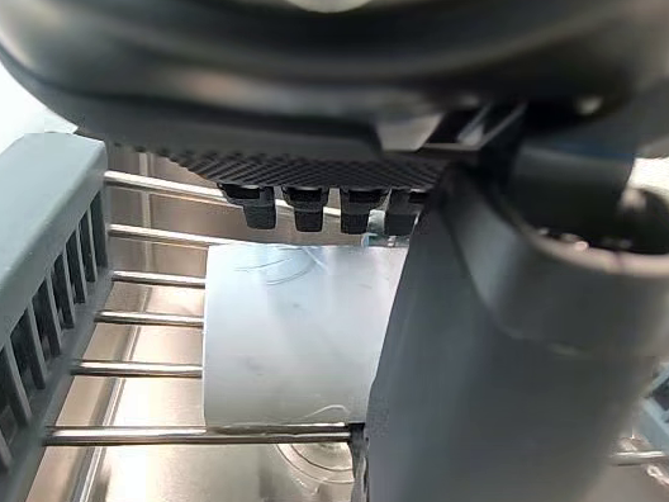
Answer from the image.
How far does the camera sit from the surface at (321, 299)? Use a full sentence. The camera sees the surface at (321, 299) at a depth of 13.8 centimetres.
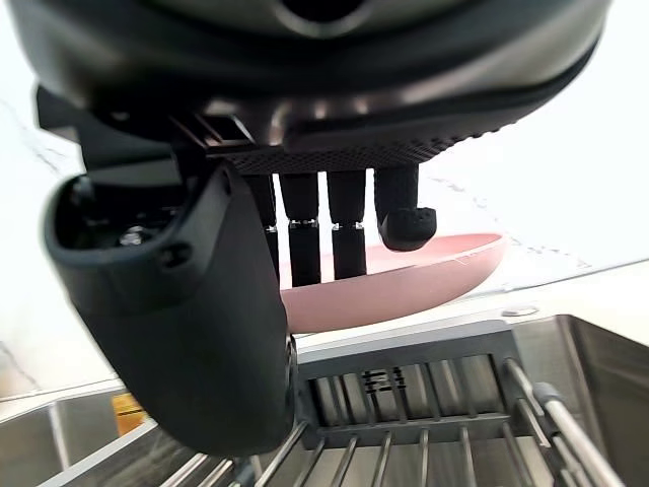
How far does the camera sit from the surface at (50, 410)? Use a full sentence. The camera sees the surface at (50, 410) at a depth of 47.7 centimetres.
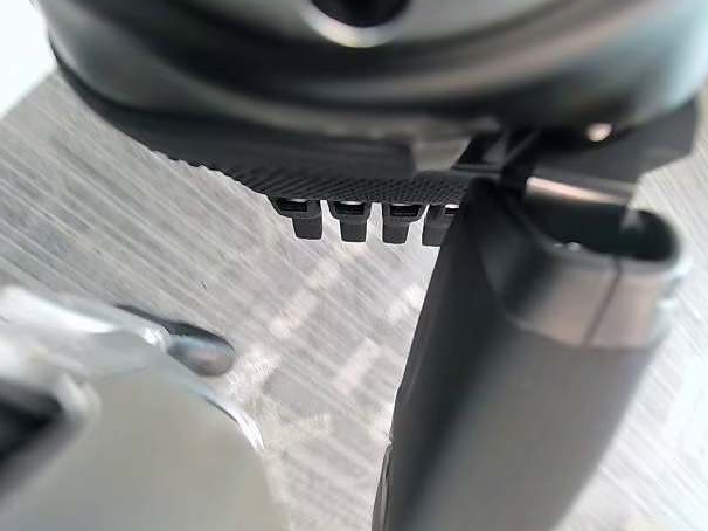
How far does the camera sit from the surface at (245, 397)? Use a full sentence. The camera sees the surface at (245, 397) at a depth of 58.4 centimetres.
